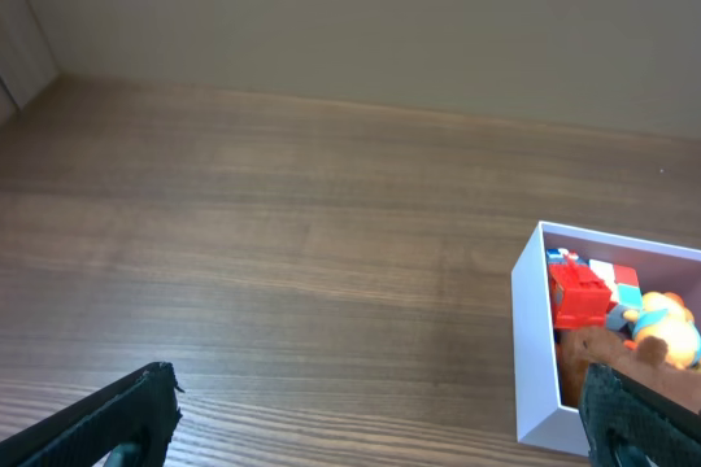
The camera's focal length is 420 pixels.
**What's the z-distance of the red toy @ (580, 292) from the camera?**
~374 millimetres

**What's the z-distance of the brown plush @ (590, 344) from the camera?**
~364 millimetres

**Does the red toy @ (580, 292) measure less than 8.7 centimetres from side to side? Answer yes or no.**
Yes

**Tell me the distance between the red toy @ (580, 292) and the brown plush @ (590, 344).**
~45 millimetres

